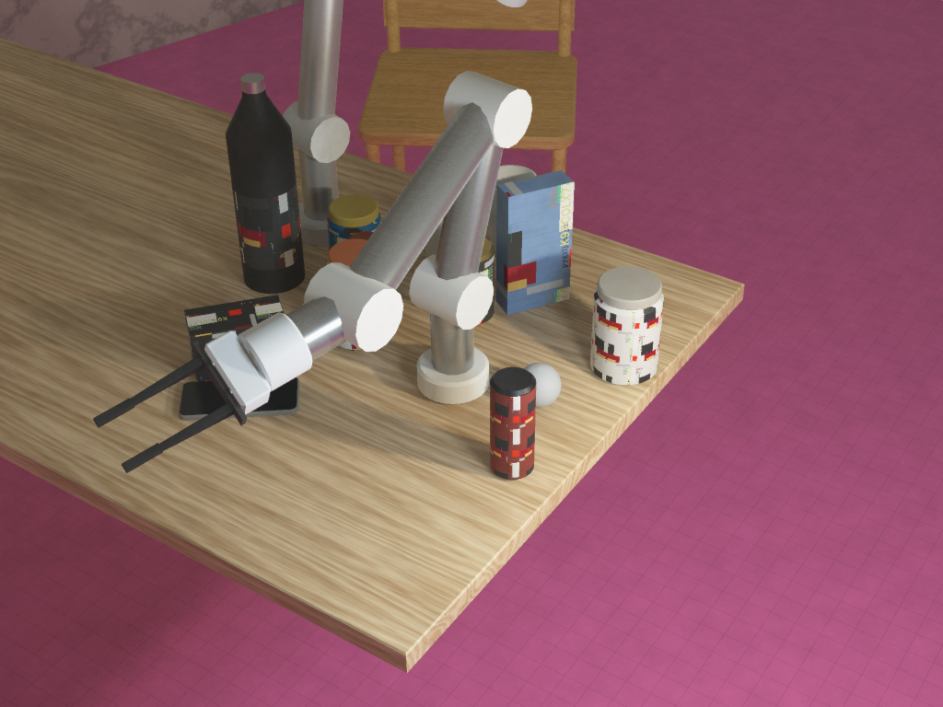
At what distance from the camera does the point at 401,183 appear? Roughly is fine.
7 ft
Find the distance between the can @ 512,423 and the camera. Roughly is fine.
5 ft
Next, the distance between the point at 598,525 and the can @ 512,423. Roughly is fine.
3 ft
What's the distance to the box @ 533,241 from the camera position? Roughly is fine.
6 ft
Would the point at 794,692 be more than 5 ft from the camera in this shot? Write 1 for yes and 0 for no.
1
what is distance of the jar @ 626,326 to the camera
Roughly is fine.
6 ft
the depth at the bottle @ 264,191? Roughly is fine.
6 ft
